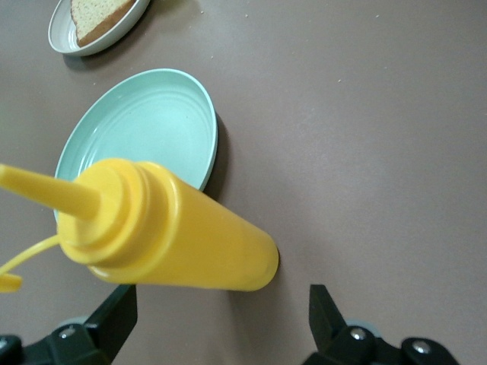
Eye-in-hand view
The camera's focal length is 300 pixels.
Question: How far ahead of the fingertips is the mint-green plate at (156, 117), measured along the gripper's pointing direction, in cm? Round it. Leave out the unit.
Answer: 17

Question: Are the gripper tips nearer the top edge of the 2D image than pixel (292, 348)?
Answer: yes

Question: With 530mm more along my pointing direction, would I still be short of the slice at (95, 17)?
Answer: no

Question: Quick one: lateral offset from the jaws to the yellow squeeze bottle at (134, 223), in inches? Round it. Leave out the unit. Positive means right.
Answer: -1

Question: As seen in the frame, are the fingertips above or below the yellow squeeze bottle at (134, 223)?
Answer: below

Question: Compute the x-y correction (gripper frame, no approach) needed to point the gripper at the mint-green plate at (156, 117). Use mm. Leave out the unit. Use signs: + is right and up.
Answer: [-84, 113]

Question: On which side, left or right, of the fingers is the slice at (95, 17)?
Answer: left

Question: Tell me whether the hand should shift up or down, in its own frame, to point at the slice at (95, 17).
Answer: up

